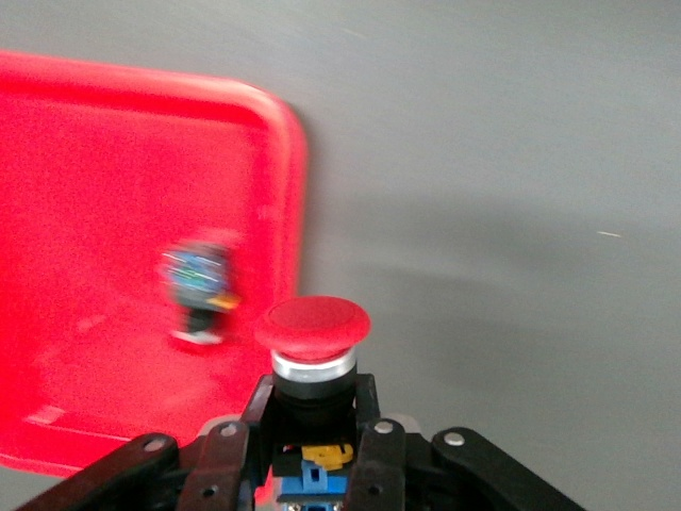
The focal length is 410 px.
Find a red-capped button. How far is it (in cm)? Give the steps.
Location: (311, 329)
Edges: (255, 328), (369, 328)
Span in pixels = 369 - 255 = 114 px
True span ~ 3.8 cm
Depth = focal length * true span / span in pixels = 410 * 3.8 / 114 = 13.7 cm
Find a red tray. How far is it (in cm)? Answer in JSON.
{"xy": [126, 162], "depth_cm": 28.3}
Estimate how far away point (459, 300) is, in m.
0.297
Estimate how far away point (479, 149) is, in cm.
26.1
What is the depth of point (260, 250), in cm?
29.6
